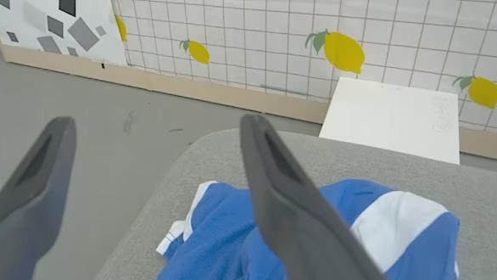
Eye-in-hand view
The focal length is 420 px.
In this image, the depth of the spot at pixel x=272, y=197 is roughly 10.6 centimetres.
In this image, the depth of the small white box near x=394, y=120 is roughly 87.4 centimetres.
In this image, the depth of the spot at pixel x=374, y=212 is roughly 32.2 centimetres.
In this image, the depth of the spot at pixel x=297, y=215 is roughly 9.8 centimetres.
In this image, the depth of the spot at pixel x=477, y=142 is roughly 99.3 centimetres.
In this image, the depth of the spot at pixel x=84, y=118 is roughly 111.4 centimetres.
